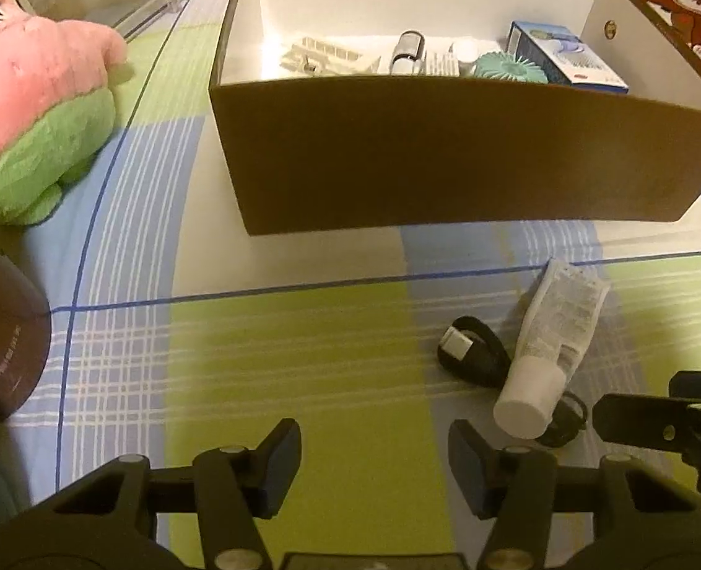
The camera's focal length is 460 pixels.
How far from the camera would you say the blue carton at [570, 57] is? Say it as you would aloud. Thirty-four centimetres.
Please report the distance between the lens and the point at [147, 476]. Say it as you would aloud. Nine centimetres.
In this image, is the brown box at [468, 153] over 54 centimetres away from the camera? Write 1 for yes and 0 for no. 0
Straight-line distance, the blue carton at [570, 57] to the point at [574, 128]? Say it as you would aloud. Eighteen centimetres.
So which is further, the point at [342, 220] or the point at [277, 28]? The point at [277, 28].
i need the depth for the point at [574, 35]
Say it as you would aloud. Thirty-seven centimetres.
If I'm looking through this camera, how far away is the point at [444, 303]? Say it as you would aloud. Twenty-seven centimetres.
